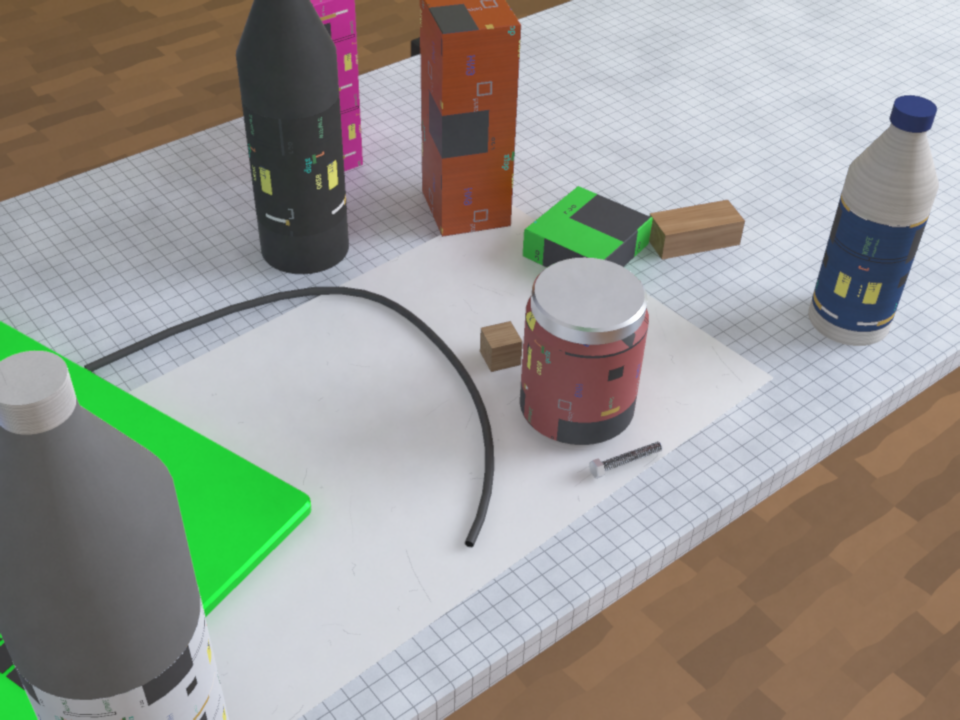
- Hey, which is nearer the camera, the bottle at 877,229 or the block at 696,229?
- The bottle.
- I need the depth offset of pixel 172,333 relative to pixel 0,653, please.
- 22.6 cm.
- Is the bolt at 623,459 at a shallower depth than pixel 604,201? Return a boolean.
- True
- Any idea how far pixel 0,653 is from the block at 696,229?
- 63.1 cm.
